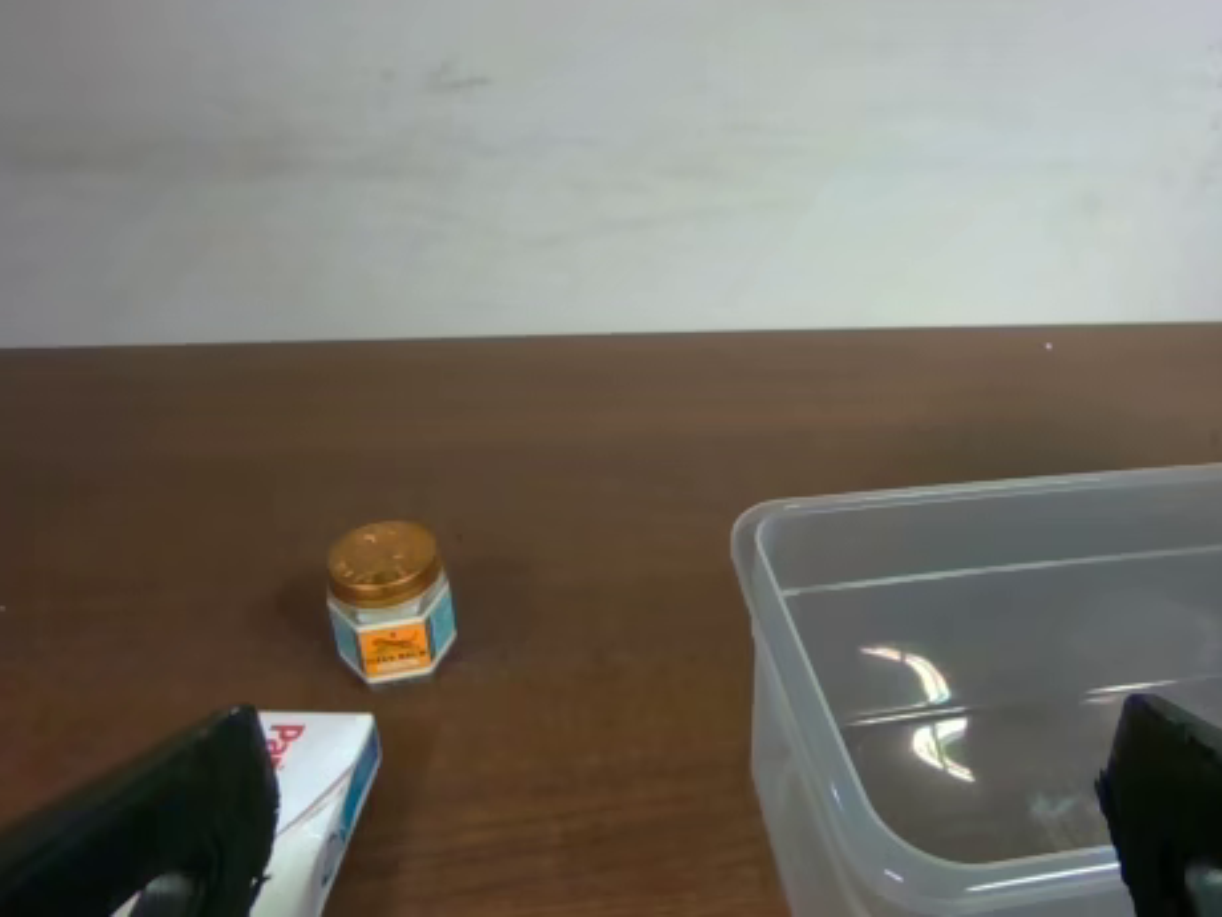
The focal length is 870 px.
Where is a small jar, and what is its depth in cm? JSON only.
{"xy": [391, 599], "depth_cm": 30.5}
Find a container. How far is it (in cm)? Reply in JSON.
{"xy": [970, 610], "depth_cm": 29.6}
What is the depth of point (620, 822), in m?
0.28
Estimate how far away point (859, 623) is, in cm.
28.8
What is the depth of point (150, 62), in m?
0.50
